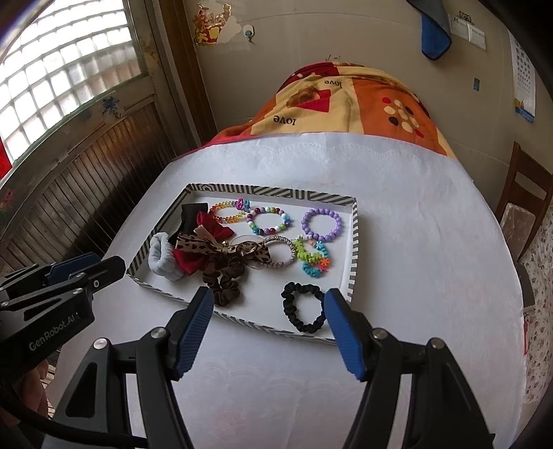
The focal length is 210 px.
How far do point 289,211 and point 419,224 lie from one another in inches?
9.54

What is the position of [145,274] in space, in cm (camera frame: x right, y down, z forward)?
(-20.8, 6.6, 31.7)

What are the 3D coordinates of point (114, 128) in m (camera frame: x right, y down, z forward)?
(-0.417, -0.294, 0.411)

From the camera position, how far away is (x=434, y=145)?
365 mm

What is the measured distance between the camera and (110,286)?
314mm

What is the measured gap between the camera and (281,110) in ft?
1.516

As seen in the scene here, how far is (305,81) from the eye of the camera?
501 mm

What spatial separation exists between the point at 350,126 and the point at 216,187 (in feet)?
1.047

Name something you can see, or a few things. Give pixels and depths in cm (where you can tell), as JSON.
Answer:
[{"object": "silver sparkly bracelet", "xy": [281, 252]}, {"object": "black scrunchie", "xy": [303, 307], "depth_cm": 25.6}]

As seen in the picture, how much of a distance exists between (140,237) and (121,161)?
27.7 cm

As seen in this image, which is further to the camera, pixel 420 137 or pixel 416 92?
pixel 416 92

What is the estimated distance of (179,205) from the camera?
397mm

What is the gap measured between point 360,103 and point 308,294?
19.71 inches

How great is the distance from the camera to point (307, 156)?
1.313ft

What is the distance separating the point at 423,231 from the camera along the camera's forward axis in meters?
0.298

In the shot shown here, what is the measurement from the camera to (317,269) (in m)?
0.278

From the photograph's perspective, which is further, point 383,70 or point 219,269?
point 383,70

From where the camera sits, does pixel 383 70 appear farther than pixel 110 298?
Yes
